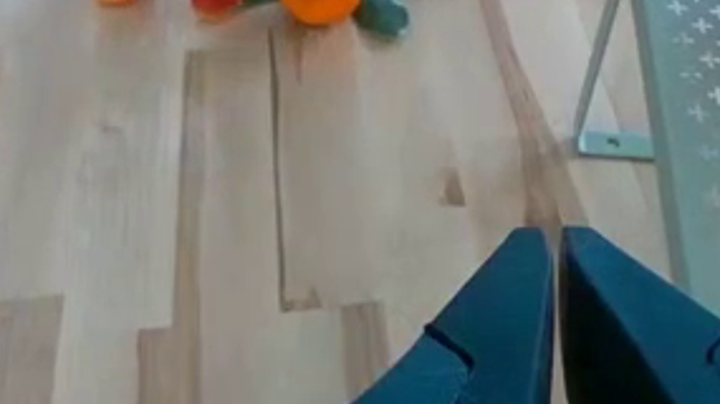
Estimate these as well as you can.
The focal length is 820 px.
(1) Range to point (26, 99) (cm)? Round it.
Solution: That's 42 centimetres.
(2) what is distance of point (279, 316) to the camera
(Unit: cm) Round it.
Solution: 36 centimetres from the camera.
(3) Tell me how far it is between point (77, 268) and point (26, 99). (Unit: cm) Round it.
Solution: About 10 centimetres apart.
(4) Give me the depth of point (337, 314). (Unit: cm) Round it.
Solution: Roughly 36 centimetres from the viewpoint.
